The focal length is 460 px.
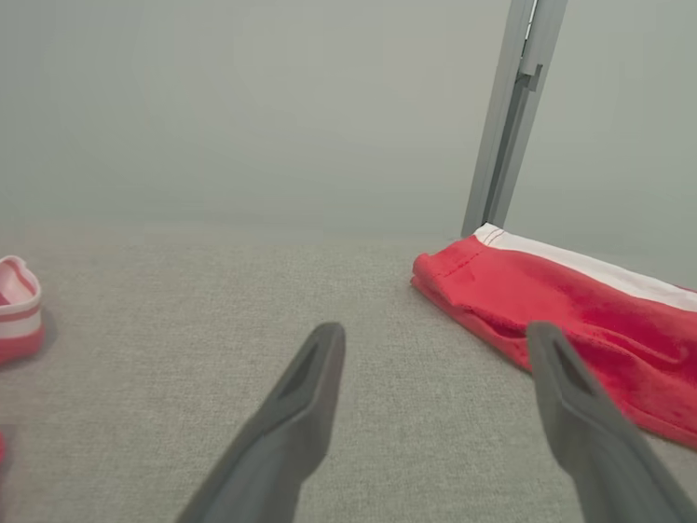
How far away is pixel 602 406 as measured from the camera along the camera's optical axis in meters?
0.072

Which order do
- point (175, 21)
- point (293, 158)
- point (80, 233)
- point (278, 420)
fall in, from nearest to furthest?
1. point (278, 420)
2. point (80, 233)
3. point (175, 21)
4. point (293, 158)

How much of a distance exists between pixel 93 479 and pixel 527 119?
0.607 metres

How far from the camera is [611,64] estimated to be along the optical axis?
572mm

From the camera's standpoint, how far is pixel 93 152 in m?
0.587

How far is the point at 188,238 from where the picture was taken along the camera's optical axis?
1.201ft

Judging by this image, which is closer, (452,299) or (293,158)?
(452,299)

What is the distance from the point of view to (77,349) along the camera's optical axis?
246 millimetres

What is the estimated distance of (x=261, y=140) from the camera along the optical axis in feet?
1.957

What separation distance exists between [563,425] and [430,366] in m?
0.167

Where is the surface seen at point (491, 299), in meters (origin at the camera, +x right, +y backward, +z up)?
(0.092, -0.288, -0.025)

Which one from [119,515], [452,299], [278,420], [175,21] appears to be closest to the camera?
[278,420]

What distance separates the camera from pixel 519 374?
0.772 feet

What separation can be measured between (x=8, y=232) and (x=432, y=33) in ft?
1.512

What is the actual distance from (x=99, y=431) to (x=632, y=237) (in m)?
0.752

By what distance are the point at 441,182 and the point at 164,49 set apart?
1.176 feet

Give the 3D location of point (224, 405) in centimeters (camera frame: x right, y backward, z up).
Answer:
(-5.3, -21.5, -6.3)

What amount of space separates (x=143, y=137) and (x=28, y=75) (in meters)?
0.118

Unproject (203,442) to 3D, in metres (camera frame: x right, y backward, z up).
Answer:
(-0.057, -0.197, -0.073)

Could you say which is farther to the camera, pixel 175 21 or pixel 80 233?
pixel 175 21

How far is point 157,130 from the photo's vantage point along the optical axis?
1.905 feet

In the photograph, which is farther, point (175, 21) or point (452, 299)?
point (175, 21)

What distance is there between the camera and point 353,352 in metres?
0.247
